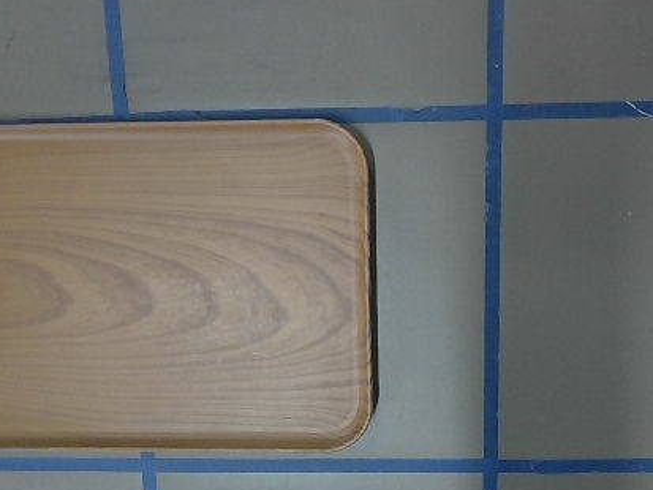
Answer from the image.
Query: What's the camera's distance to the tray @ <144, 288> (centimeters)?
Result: The camera is 51.2 cm from the tray @ <144, 288>.
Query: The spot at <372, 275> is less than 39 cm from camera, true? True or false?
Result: False.
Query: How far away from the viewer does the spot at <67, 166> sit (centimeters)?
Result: It's about 50.8 cm away.
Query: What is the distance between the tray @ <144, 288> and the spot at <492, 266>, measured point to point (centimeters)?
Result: roughly 23.7 cm
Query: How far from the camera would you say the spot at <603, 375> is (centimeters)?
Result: Close to 48.1 cm.
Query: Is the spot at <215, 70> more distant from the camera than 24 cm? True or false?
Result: True.
